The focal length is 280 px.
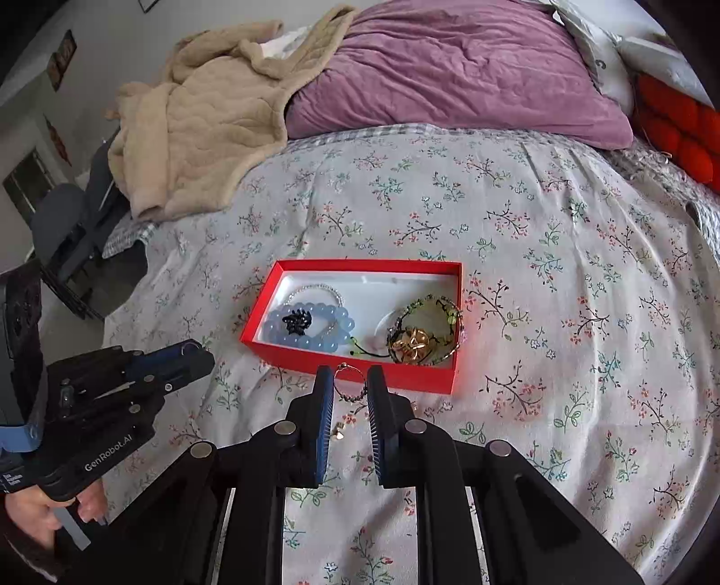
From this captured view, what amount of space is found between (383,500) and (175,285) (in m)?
0.484

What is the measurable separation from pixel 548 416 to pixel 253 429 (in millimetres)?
258

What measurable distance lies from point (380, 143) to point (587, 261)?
35.6 centimetres

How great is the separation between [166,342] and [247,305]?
153 mm

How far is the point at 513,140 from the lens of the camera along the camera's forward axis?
0.339 m

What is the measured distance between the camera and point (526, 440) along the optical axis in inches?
6.27

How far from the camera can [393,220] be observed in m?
0.332

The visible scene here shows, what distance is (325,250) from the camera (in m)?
0.345

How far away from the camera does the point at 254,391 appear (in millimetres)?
255

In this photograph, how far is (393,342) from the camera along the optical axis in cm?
20.9

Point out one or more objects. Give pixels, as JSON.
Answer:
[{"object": "thin beaded ring", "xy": [348, 382]}]

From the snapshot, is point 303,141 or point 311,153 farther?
point 303,141

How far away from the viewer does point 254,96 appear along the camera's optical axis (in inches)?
22.32

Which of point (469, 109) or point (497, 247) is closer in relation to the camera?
point (497, 247)

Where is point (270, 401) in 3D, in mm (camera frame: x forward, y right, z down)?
(245, -77, 92)

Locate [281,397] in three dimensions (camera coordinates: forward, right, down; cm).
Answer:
(24.4, -6.7, 8.7)

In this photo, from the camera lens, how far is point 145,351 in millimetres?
347

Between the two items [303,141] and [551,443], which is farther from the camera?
[303,141]
